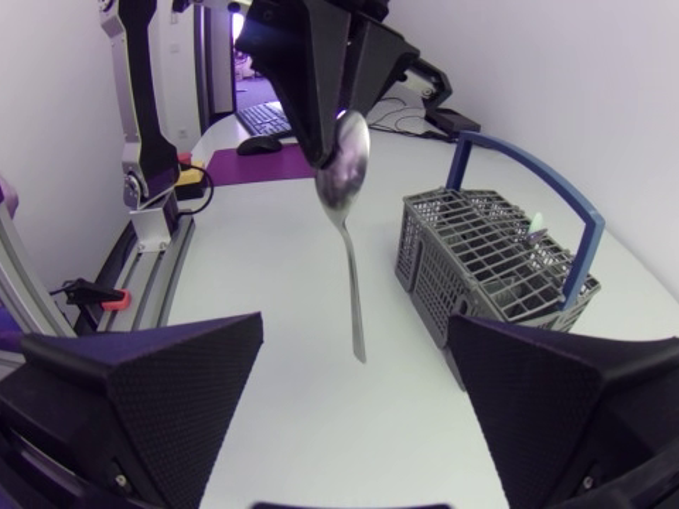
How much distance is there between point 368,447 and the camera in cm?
25.8

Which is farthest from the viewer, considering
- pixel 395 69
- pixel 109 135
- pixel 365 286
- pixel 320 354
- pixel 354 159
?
pixel 109 135

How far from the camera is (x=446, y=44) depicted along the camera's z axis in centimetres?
114.7

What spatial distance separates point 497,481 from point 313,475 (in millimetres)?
169

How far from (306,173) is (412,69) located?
58.0cm

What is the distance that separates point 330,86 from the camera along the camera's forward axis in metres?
0.105

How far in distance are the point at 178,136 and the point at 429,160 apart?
260.2cm

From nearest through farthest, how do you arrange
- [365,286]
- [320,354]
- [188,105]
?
[320,354] → [365,286] → [188,105]

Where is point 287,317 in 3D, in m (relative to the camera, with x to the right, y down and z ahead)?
(-0.063, 0.077, 0.386)

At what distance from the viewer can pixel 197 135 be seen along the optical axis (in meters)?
2.625

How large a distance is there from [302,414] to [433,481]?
140 mm

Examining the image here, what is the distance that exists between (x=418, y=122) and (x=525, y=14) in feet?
1.948

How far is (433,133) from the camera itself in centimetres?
97.9

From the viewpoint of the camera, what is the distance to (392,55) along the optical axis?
125 mm

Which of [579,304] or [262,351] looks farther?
[262,351]

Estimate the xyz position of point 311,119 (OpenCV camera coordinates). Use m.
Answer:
(-0.010, -0.048, 0.107)

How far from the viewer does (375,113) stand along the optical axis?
121.4 cm

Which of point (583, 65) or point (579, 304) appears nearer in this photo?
point (579, 304)

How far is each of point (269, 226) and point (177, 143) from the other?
267.7cm

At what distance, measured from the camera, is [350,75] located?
0.390ft

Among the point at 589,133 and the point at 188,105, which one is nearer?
the point at 589,133

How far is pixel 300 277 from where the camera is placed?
0.444 meters

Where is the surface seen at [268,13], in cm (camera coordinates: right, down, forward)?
(-3.4, -10.7, 11.2)
